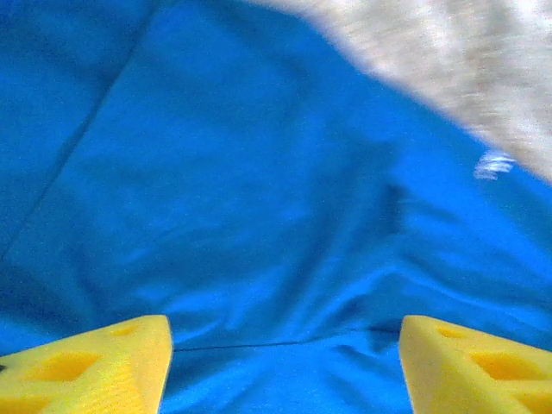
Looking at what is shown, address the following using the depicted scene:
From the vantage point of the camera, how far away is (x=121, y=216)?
171 mm

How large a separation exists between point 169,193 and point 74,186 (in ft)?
0.146

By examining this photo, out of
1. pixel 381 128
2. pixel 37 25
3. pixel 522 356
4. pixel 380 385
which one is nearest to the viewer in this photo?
pixel 522 356

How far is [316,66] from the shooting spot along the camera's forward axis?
0.194 meters

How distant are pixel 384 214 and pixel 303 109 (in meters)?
0.086

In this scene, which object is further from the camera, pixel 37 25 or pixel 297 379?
pixel 297 379

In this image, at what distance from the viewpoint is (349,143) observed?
0.201 metres

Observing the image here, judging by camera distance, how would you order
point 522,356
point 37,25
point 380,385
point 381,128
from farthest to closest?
point 380,385, point 381,128, point 37,25, point 522,356

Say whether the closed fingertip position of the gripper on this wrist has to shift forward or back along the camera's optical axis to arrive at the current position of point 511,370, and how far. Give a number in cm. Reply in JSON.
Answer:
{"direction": "back", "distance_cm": 2.3}

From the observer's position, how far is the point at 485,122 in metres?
0.247

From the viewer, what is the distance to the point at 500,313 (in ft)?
0.905

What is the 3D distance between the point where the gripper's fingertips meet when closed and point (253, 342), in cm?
11.6

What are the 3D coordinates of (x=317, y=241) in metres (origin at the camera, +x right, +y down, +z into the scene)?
(0.022, 0.021, 0.203)

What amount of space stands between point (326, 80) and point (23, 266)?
0.184 m

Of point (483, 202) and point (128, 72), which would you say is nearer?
point (128, 72)

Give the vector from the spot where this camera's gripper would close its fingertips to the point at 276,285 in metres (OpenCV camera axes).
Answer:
(-0.004, 0.011, 0.105)

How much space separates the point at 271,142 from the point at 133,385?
0.461 ft

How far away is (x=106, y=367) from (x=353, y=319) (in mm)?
185

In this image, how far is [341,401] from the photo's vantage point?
0.234 metres

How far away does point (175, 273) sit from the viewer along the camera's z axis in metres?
0.179

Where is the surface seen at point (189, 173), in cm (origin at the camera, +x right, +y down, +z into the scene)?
(-4.8, -1.8, 18.0)

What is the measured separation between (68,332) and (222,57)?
0.527 ft

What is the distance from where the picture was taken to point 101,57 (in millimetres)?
161

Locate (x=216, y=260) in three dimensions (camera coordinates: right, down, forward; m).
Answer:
(-0.035, 0.029, 0.185)

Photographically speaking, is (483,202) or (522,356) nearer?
(522,356)

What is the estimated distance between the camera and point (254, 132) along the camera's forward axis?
18.6cm

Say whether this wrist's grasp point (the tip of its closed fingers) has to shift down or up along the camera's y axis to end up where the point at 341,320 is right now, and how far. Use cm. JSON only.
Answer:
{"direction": "down", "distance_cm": 3.8}
